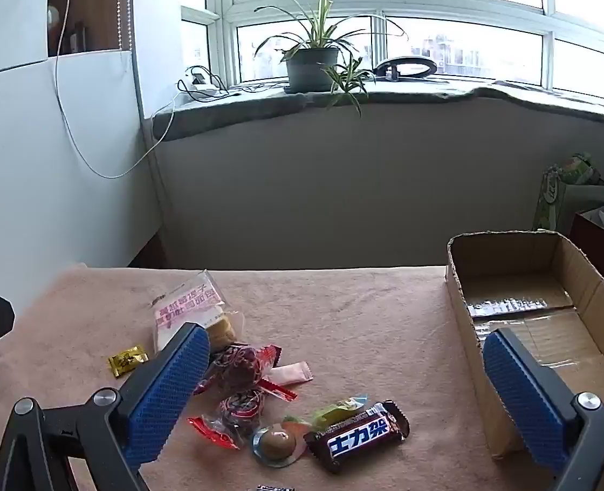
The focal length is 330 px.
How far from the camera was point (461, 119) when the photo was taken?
0.705 m

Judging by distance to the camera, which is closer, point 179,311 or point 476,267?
point 179,311

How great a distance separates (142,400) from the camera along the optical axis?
7.3cm

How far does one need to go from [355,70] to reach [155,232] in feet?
2.263

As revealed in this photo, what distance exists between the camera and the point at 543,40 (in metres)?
1.090

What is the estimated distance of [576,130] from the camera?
652 mm

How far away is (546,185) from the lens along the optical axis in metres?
0.735

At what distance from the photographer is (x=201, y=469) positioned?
0.719 ft

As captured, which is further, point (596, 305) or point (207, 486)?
point (596, 305)

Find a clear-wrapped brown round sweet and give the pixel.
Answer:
[278,442]

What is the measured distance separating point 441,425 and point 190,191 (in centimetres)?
83.6

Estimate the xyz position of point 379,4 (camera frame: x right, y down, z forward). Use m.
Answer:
(0.309, -1.065, 1.161)

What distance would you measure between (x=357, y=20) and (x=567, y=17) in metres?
1.139

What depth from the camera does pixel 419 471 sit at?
19.9cm

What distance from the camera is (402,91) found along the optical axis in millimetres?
701

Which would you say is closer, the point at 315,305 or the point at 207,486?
the point at 207,486

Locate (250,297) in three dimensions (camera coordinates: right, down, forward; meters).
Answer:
(-0.066, 0.065, 0.417)

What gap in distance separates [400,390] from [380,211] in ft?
2.074
